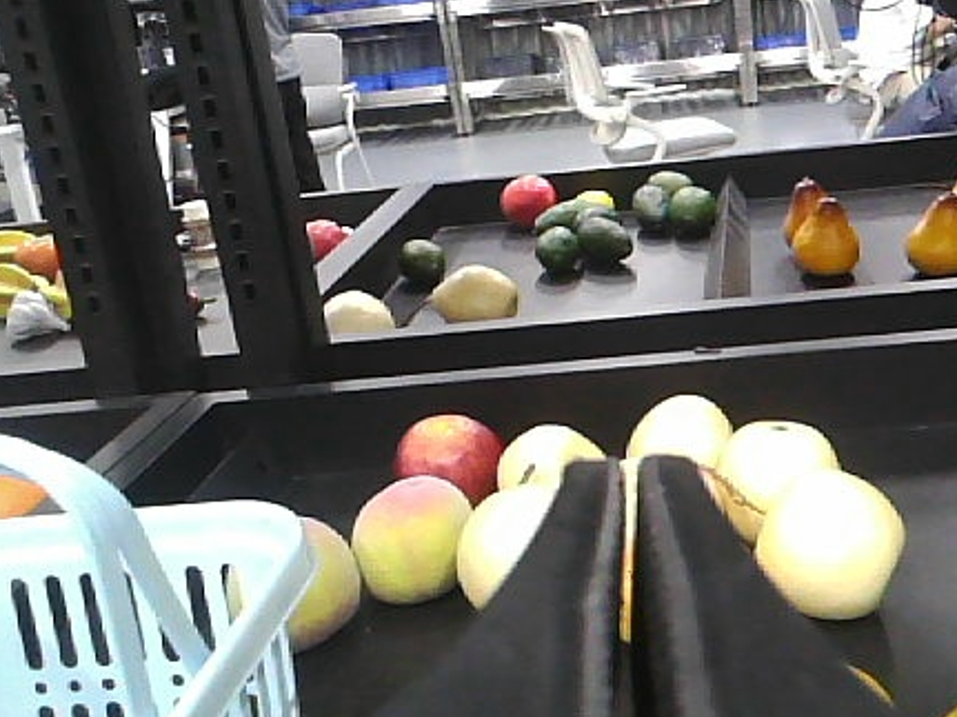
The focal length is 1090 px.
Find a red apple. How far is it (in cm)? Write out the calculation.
Position in the image: (529, 196)
Endpoints: (505, 217), (544, 181)
Size in pixels = √((544 - 505)² + (217 - 181)²) = 53 px
Physical size ≈ 7.7 cm
Distance from the camera = focal length · physical size / size in pixels = 1090 · 7.7 / 53 = 158.4 cm
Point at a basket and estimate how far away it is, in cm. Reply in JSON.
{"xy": [72, 695], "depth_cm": 51.0}
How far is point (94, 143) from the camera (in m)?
0.887
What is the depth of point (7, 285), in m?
1.435
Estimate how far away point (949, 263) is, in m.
1.178
